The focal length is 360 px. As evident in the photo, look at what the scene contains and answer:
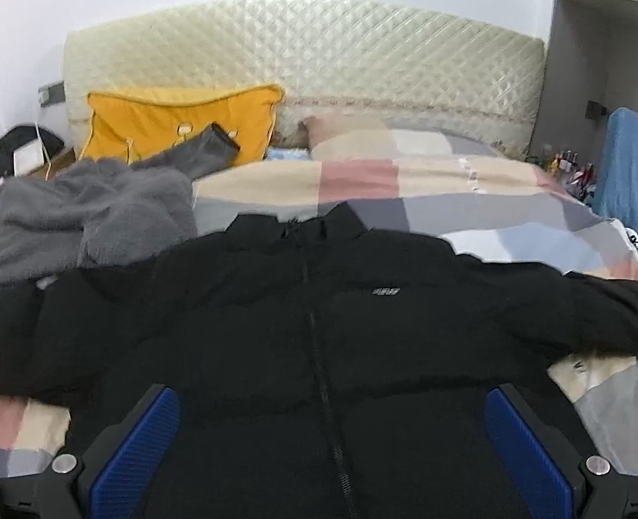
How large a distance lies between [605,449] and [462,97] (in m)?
1.15

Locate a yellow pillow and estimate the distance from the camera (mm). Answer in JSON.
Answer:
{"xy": [175, 124], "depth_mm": 958}

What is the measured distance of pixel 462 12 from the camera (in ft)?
3.26

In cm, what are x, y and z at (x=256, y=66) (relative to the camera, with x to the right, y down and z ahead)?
(-19.8, -61.0, 102.0)

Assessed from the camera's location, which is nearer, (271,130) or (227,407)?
(227,407)

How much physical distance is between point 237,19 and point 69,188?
71.3cm

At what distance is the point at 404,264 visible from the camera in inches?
19.69

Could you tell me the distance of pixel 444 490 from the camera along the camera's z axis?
22.3 centimetres

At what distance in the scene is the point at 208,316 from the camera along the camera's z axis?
42.2 cm

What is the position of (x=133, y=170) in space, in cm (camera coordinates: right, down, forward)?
(-46.4, -22.8, 80.8)

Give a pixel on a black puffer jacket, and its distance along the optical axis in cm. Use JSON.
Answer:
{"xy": [275, 341], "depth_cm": 39.4}

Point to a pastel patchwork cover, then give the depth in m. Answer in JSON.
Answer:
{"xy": [452, 177], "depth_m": 0.838}

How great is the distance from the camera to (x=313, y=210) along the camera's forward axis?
0.73m

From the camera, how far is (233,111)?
956mm

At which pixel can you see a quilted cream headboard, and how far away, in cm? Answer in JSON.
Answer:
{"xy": [306, 52], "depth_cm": 101.3}

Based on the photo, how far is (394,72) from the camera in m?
1.06

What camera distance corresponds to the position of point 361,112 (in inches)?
43.87

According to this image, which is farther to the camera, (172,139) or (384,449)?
(172,139)

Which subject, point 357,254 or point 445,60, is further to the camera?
point 445,60

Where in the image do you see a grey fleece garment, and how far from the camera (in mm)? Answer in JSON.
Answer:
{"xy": [81, 218], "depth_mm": 558}

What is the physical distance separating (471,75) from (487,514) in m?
1.26

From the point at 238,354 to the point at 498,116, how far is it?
1.24 m
